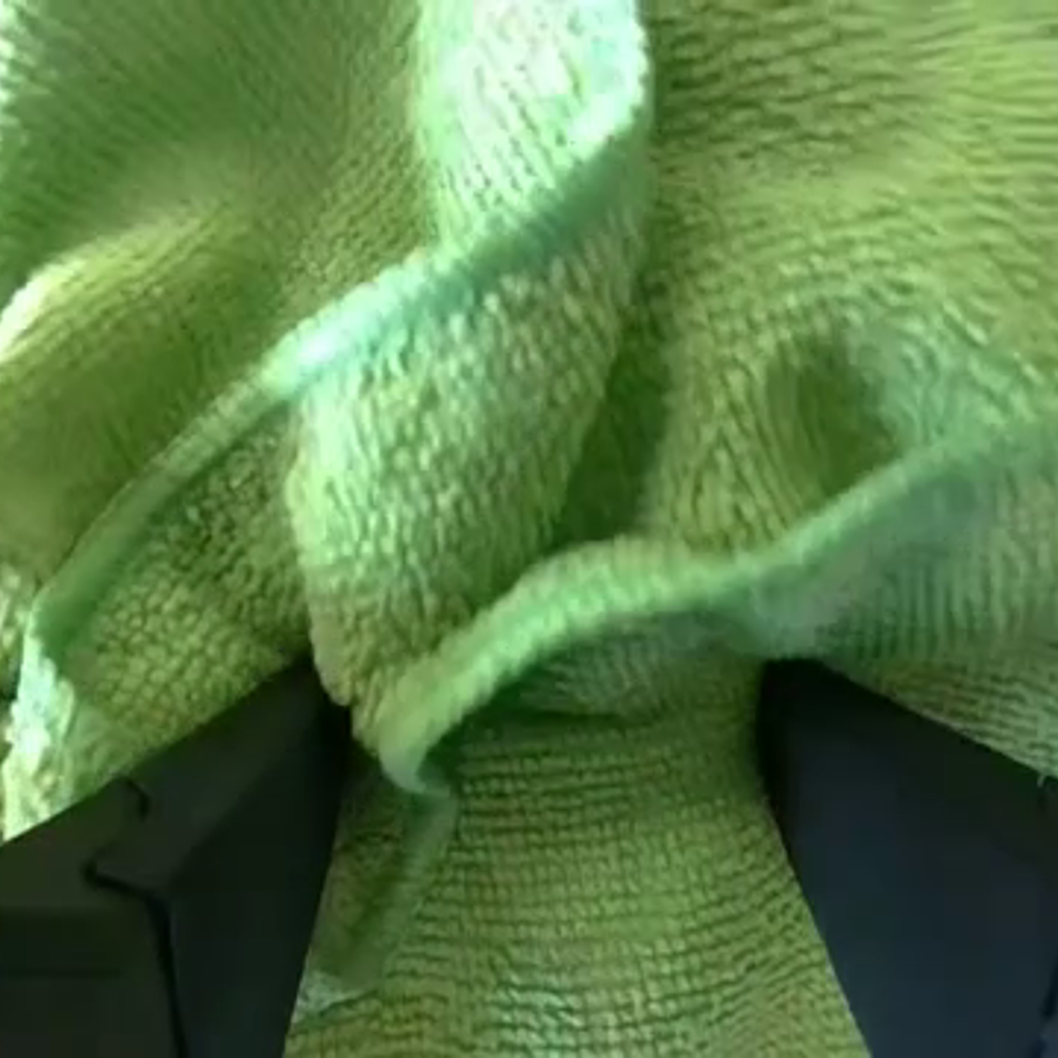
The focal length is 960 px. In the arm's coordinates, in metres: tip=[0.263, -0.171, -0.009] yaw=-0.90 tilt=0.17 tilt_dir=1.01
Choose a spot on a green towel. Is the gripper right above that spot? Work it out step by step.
Green towel: at (504, 662)
Going straight down, the gripper lands at: (569, 704)
Gap right in the picture ≈ -0.006 m
Gap up in the picture ≈ 0.013 m
Picture right, in the arm's axes = (cos(yaw), sin(yaw)) = (cos(-0.90), sin(-0.90)) = (0.622, -0.783)
Picture up, in the arm's axes = (-sin(yaw), cos(yaw)) = (0.783, 0.622)
Move = gap right × picture right + gap up × picture up = -0.006 × (0.622, -0.783) + 0.013 × (0.783, 0.622) = (0.006, 0.013) m
New position = tip + move = (0.263, -0.171) + (0.006, 0.013) = (0.269, -0.158) m
Length of the move = √(0.006² + 0.013²) = 0.014 m
Lined up (within 0.02 m)? 0.014 < 0.02, so yes
